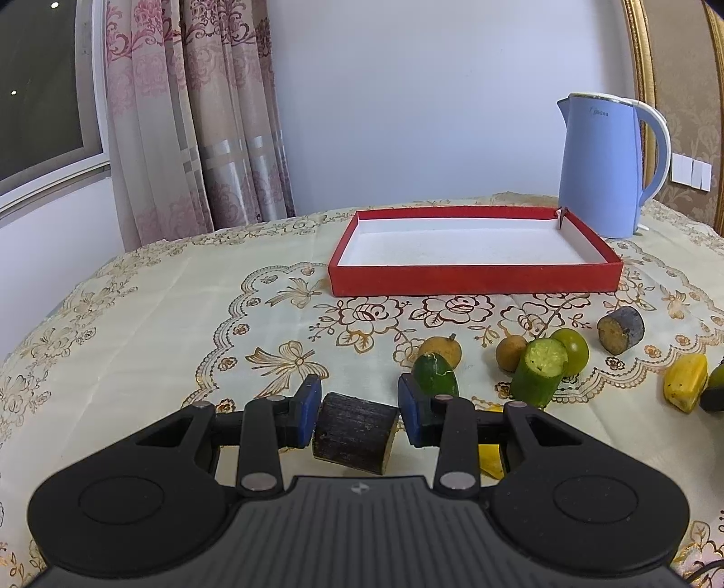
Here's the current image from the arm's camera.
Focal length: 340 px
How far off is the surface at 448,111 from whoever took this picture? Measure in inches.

39.0 inches

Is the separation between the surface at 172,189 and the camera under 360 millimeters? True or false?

false

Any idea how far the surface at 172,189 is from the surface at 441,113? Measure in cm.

87.5 centimeters

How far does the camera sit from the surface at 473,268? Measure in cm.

30.4 centimeters

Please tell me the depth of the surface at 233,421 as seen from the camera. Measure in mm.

93 millimeters

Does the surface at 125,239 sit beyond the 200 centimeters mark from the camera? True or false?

false

